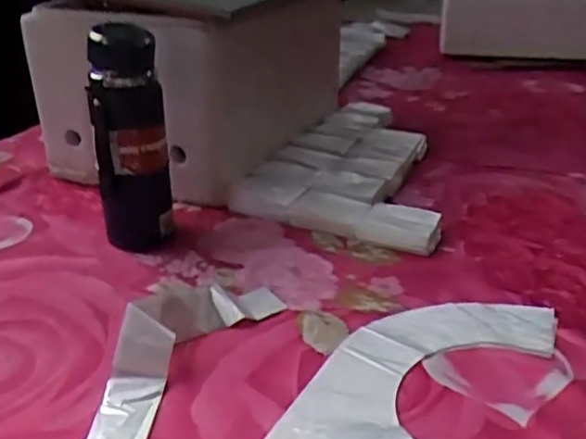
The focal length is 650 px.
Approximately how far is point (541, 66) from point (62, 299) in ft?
3.630

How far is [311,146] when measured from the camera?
0.900m

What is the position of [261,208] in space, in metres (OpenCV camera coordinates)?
(-0.038, -0.013, 0.774)

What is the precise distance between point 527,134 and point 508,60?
37.0 cm

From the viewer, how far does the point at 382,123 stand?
101.9 centimetres

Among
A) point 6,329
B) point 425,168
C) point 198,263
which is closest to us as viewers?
point 6,329

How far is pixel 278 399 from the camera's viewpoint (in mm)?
532

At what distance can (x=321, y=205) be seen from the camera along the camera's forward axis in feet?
2.565

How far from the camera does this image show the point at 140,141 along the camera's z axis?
0.674 metres

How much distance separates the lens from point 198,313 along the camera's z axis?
609 mm

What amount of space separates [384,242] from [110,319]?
11.99 inches

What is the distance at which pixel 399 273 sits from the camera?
69.1 cm

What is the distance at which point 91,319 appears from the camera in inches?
24.27

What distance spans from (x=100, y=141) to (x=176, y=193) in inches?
5.94

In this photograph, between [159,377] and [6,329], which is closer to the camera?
[159,377]

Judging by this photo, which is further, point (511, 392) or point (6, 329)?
point (6, 329)

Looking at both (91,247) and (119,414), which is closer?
(119,414)

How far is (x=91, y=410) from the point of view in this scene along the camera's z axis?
0.515 metres

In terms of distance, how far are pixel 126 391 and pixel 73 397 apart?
1.68 inches

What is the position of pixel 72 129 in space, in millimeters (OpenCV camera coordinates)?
(-277, -114, 828)

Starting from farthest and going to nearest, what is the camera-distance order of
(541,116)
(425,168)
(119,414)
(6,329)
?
(541,116) > (425,168) > (6,329) > (119,414)

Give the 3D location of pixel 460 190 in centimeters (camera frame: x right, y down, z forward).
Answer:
(22.7, -4.0, 88.0)

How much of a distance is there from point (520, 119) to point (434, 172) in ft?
1.092
